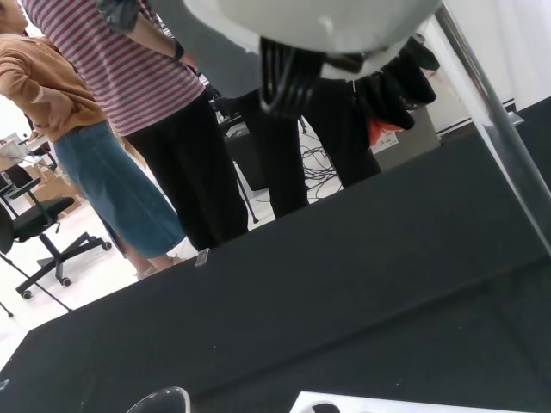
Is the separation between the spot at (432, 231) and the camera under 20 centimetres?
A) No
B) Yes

A

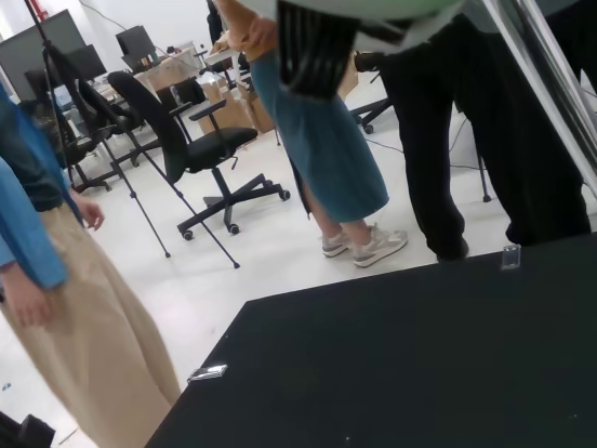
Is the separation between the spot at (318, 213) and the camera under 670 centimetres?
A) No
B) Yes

B

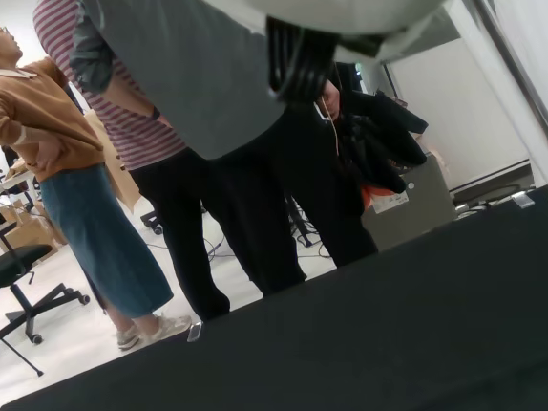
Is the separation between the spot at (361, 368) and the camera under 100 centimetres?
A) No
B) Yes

B

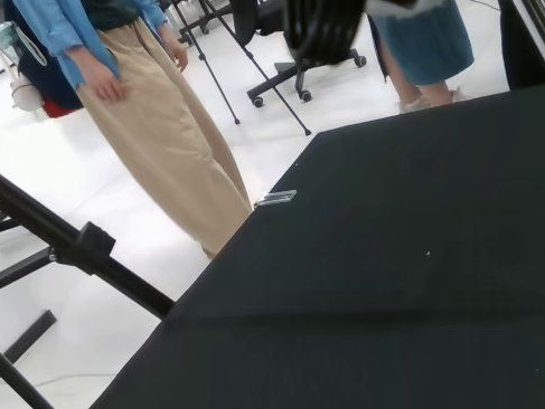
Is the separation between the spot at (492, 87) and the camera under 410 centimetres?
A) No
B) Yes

B

